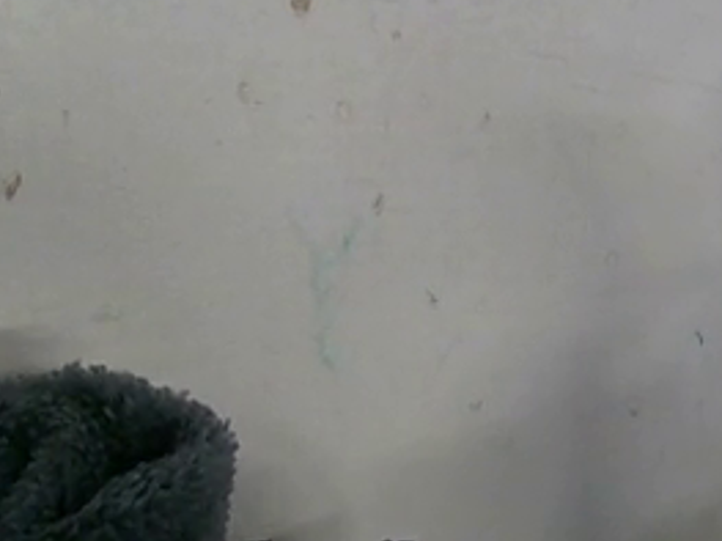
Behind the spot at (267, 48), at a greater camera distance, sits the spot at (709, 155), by 4 inches.
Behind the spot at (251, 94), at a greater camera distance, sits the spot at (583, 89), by 2 inches.
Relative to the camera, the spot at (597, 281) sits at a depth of 8 inches.
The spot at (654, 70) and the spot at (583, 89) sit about 1 inch from each other.
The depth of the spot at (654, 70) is 9 inches.
